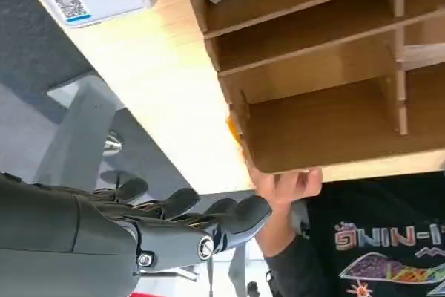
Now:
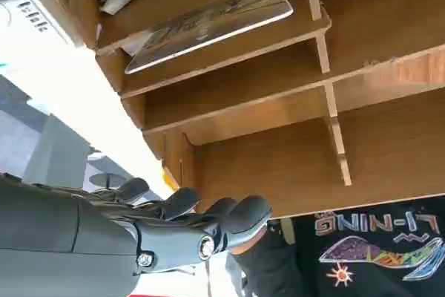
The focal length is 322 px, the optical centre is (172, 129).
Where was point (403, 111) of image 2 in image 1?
out of view
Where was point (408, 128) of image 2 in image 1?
out of view
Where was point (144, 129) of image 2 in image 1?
[220, 70]
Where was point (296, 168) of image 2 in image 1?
[351, 122]
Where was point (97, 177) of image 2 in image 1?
[107, 173]
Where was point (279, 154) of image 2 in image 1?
[334, 110]
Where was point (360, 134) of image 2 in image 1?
[414, 92]
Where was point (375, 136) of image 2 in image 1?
[430, 94]
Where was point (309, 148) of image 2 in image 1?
[364, 104]
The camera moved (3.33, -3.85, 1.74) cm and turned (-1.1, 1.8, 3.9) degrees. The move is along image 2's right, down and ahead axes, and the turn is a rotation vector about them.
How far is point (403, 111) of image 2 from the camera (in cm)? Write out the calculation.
Match in image 1: out of view, so can't triangulate
Depth by eye ≈ 17.2 cm
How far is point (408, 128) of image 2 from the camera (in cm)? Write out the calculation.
Match in image 1: out of view, so can't triangulate
Depth by eye ≈ 16.8 cm
